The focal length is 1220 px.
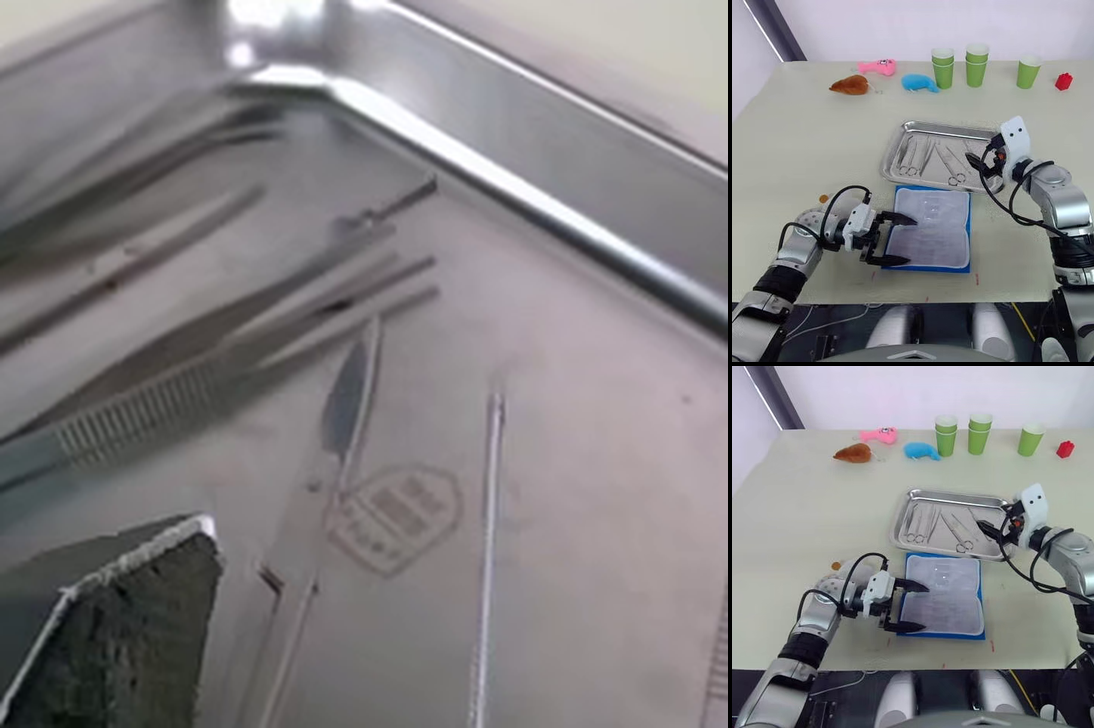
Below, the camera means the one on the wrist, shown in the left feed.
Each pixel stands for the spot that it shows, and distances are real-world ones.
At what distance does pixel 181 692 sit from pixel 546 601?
100mm

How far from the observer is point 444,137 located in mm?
286

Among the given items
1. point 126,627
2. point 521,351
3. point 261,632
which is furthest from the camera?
point 521,351

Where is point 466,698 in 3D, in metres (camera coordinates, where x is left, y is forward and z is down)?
(-0.015, 0.172, 0.048)

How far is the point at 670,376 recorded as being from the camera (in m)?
0.22

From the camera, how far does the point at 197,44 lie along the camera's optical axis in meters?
0.30

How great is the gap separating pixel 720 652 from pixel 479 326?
0.09 m

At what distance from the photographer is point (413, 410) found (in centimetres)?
22.2

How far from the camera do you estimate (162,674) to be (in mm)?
89

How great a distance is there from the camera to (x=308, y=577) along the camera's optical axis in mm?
194

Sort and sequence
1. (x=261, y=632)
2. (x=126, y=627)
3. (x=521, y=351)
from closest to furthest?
(x=126, y=627), (x=261, y=632), (x=521, y=351)

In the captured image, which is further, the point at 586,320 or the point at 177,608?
the point at 586,320

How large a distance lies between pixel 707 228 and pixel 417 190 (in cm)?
7.3

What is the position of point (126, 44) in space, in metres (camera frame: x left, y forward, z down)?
(0.053, 0.289, -0.071)

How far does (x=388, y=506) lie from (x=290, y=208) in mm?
93

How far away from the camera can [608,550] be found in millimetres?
190

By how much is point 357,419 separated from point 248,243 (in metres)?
0.06

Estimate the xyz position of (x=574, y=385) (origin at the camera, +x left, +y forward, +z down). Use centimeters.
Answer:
(-3.9, 22.3, 0.4)

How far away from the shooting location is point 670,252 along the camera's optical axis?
239 millimetres

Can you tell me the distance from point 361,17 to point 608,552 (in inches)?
6.17

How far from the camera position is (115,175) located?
291mm

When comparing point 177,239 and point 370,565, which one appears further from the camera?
point 177,239
